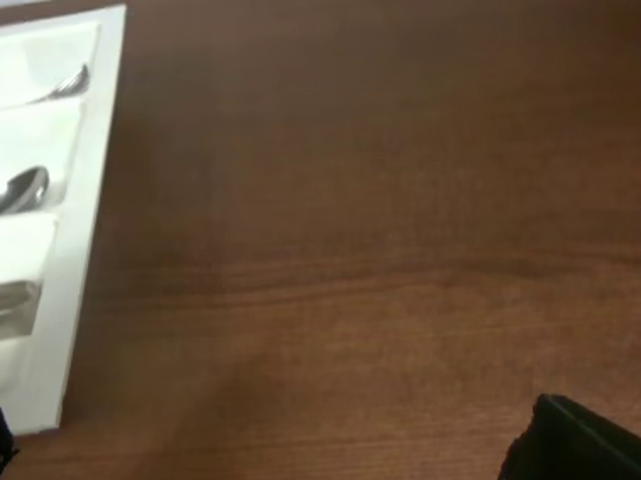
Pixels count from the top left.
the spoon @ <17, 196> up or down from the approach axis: down
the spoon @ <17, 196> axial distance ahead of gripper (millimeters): 252
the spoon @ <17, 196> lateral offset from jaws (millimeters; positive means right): -159
